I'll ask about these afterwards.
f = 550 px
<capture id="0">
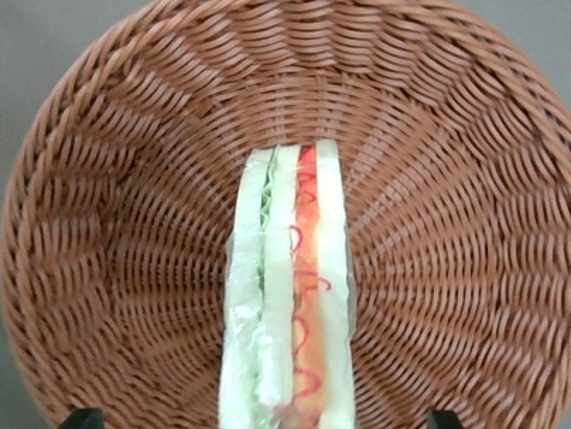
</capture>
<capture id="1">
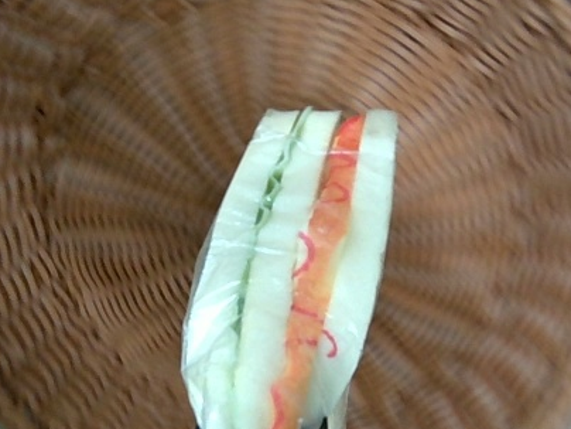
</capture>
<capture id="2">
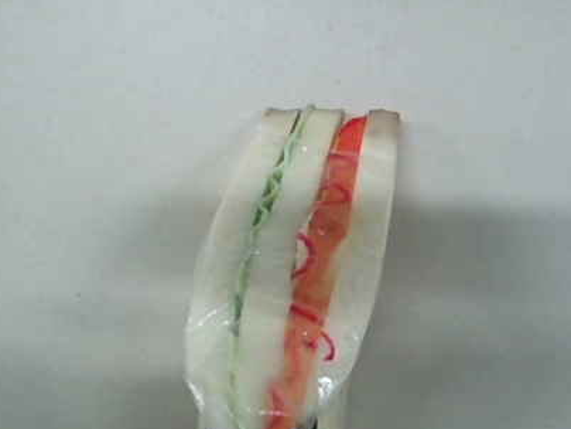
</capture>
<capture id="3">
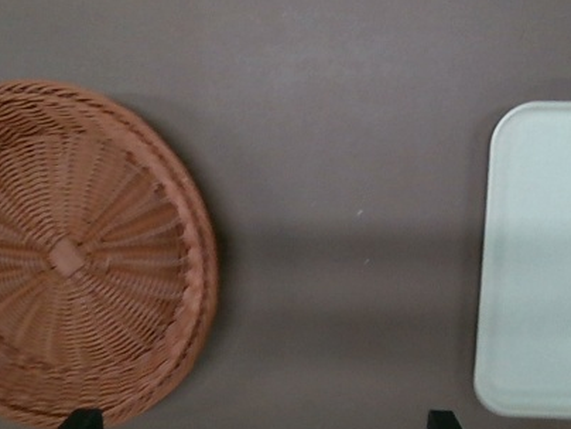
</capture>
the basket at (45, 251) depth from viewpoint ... 20 inches
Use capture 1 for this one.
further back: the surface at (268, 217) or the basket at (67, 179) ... the basket at (67, 179)
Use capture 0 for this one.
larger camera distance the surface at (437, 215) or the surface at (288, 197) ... the surface at (437, 215)
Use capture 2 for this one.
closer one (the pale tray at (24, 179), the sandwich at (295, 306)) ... the sandwich
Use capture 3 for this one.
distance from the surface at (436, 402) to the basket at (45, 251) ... 15 inches
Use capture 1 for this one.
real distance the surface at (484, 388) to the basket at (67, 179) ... 9 inches
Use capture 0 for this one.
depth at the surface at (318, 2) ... 10 inches
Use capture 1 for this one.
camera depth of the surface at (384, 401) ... 11 inches
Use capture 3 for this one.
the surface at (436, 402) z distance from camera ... 19 inches
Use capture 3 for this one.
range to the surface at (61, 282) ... 20 inches
